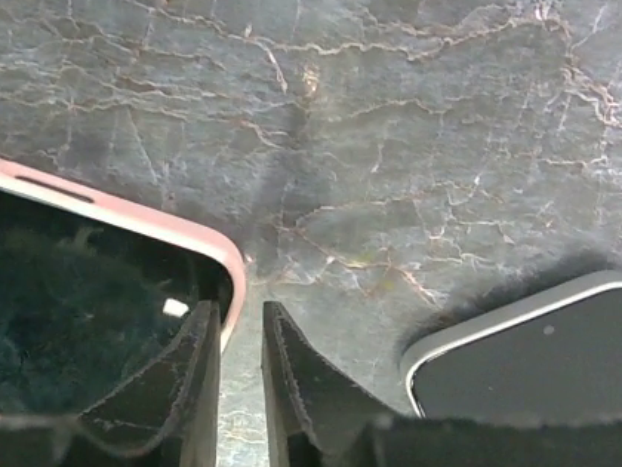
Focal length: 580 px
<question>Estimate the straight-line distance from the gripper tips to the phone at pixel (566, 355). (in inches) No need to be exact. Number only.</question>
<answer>4</answer>
